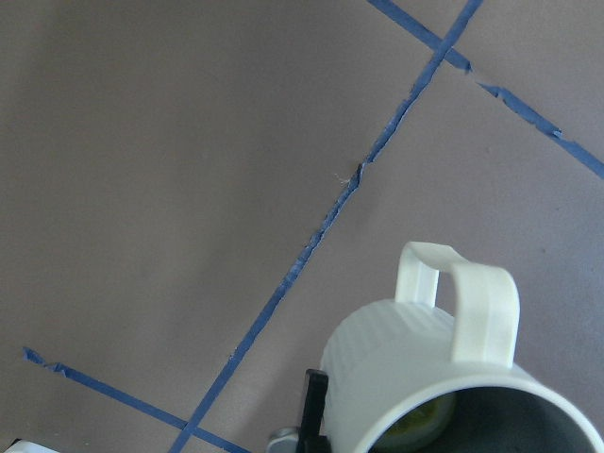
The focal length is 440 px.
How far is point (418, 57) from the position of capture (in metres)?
0.340

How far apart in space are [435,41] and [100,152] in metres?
0.272

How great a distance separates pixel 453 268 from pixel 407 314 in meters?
0.039

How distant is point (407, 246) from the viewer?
0.211 meters

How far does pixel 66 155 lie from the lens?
1.104 feet

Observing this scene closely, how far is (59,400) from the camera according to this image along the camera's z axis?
0.388m

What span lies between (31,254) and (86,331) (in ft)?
0.256

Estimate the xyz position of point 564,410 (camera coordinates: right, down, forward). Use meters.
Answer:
(0.091, 0.063, 0.151)

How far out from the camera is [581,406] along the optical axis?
1.435 ft

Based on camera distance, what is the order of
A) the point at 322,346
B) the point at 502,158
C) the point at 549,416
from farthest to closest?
1. the point at 322,346
2. the point at 502,158
3. the point at 549,416

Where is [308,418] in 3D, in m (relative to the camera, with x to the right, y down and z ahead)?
(0.002, 0.071, 0.164)

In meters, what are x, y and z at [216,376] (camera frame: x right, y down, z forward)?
(-0.077, 0.132, 0.395)

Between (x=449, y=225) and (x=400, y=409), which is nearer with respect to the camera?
(x=400, y=409)

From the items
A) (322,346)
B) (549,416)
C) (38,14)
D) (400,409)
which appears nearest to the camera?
(400,409)

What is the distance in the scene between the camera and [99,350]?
37.9cm

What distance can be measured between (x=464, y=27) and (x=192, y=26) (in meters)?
0.206

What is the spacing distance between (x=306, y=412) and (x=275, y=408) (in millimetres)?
264

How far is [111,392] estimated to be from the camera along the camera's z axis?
38.9cm

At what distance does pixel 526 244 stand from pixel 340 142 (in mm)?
190

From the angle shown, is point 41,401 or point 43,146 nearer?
point 43,146

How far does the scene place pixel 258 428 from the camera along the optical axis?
1.353 feet

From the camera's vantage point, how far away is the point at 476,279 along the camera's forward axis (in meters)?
0.145

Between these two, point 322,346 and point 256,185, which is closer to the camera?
point 256,185
